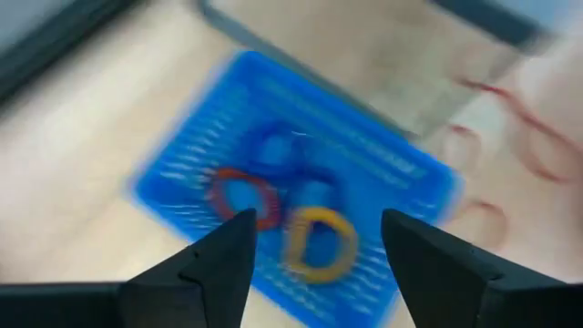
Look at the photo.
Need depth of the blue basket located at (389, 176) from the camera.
It's roughly 20.3 centimetres from the lens.

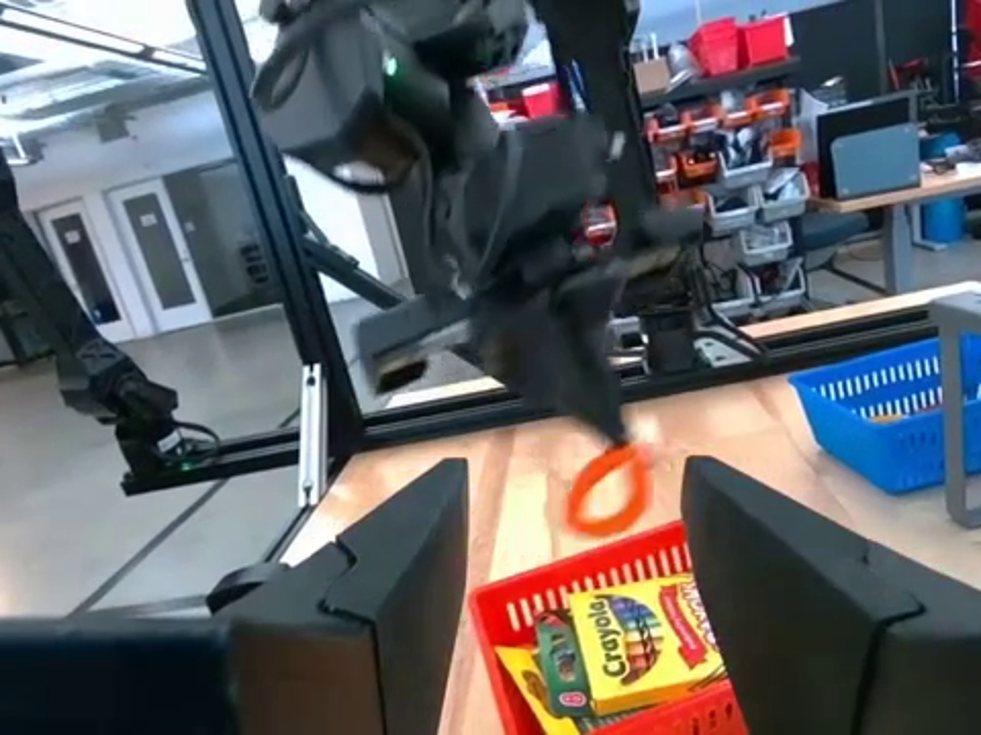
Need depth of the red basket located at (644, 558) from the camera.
It's roughly 35.2 centimetres from the lens.

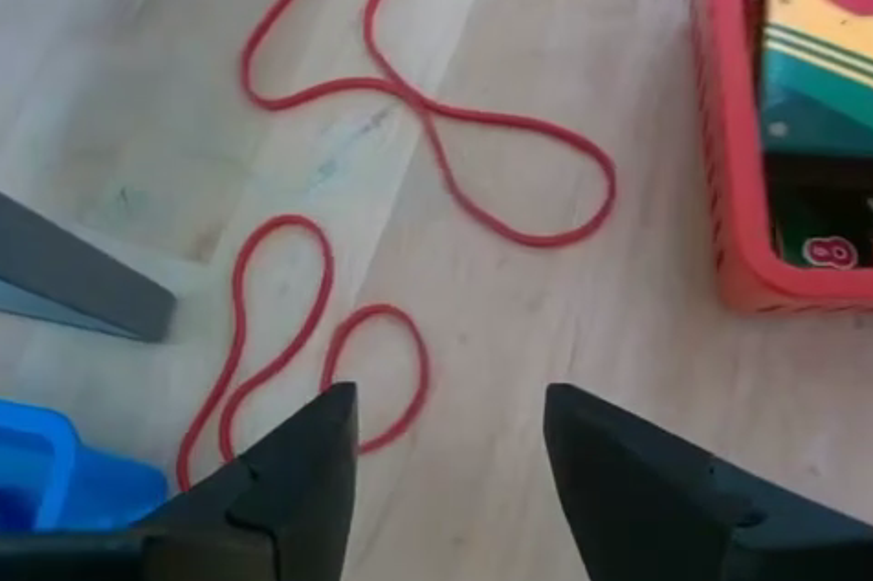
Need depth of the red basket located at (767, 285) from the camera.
It's roughly 8.9 centimetres from the lens.

